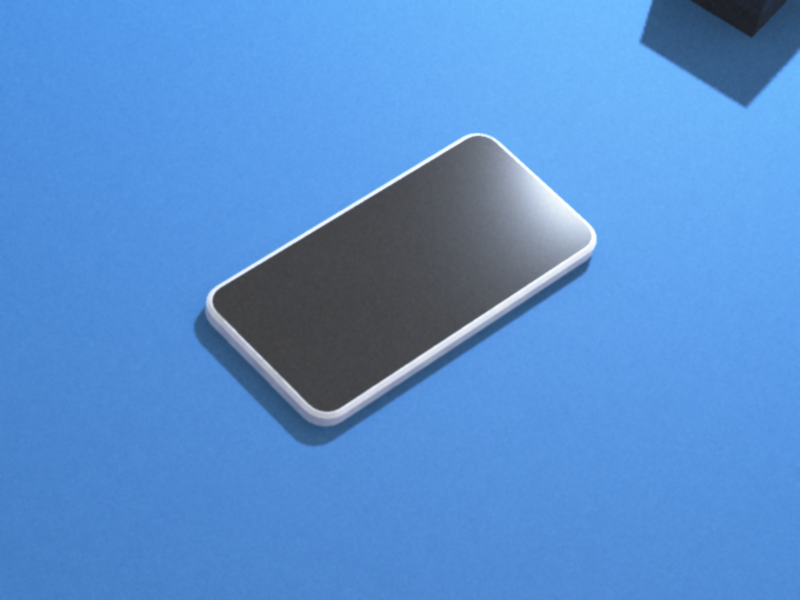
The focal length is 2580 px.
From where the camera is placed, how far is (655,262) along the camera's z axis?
1.065 metres

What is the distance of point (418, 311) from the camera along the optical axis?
3.346 ft

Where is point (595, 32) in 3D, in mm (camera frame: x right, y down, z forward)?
(86, -118, 1141)

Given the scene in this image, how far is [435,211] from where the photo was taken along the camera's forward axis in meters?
1.053

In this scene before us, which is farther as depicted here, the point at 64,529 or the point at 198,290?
the point at 198,290

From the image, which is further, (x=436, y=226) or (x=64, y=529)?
(x=436, y=226)

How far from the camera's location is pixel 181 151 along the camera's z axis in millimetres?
1063

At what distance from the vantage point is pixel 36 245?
102.2 cm

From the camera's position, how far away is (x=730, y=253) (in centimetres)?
107.4

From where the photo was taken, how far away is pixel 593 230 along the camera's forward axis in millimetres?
1062

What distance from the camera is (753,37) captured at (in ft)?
3.787

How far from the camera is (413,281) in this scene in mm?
1029

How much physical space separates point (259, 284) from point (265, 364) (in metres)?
0.038

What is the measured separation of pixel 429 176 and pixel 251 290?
98mm

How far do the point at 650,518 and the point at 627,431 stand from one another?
4.0cm

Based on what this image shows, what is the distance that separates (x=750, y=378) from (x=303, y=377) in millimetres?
183

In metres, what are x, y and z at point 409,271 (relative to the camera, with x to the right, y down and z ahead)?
(0.004, -0.011, 1.032)

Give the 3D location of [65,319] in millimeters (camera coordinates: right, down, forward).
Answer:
(-130, 8, 1002)

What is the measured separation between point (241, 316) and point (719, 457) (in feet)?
0.638

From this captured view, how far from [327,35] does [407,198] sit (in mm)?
101
